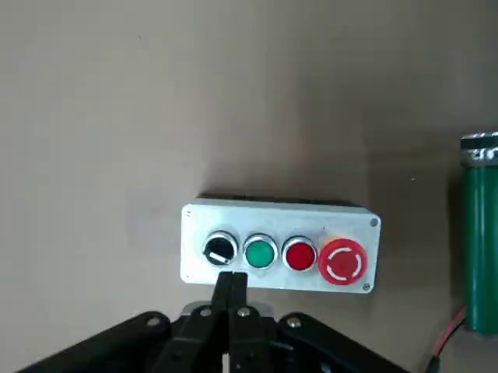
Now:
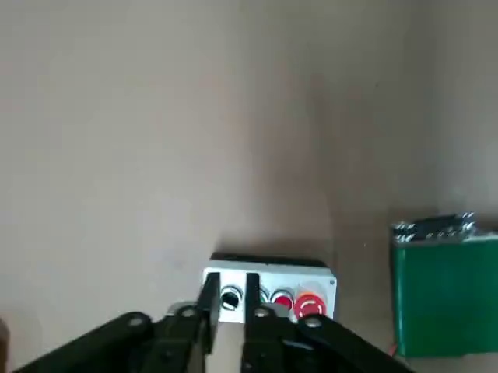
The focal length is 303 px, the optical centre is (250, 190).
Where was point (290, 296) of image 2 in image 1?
[312, 244]
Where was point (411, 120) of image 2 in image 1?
out of view
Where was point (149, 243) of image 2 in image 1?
[114, 183]
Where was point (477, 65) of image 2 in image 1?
out of view
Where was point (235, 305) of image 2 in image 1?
[228, 257]
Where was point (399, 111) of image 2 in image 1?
out of view
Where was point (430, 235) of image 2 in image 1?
out of view
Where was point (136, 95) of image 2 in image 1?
out of view
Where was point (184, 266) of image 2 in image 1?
[162, 214]
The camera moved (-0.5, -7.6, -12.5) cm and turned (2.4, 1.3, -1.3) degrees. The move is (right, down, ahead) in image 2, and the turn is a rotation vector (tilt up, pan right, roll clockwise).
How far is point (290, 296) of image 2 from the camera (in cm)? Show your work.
Match in image 1: (312, 244)
Lens distortion: small
Without the rotation = (312, 244) rotated by (-2.4, -1.3, 1.3) degrees = (304, 258)
Shift in y = 258 - 296 = -38 px
Pixels from centre = 258 - 190 = 68 px
Depth = (focal length * move down - pixels from centre * move ahead) / shift = (303 * (-7.6) - 68 * (-12.5)) / (-38) = (-2302.8 - (-850)) / (-38) = -1452.8 / (-38) = 38.2 cm
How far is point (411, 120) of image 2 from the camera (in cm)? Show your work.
Match in image 1: out of view, so can't triangulate
Depth by eye ~ 42.9 cm
